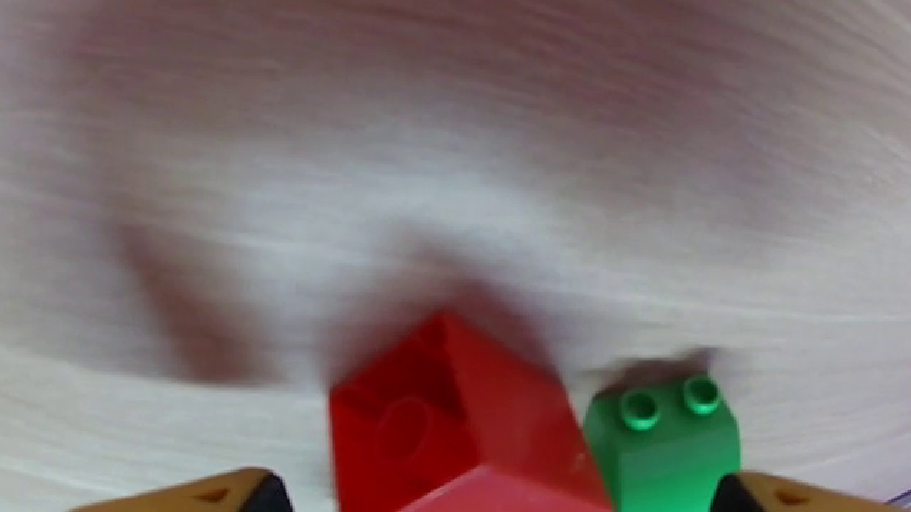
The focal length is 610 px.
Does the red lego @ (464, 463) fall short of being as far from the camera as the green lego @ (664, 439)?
yes
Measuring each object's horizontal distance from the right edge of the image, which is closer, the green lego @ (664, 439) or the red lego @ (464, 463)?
the green lego
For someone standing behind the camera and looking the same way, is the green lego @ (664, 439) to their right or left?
right
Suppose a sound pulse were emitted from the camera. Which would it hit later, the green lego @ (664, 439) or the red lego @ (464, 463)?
the green lego
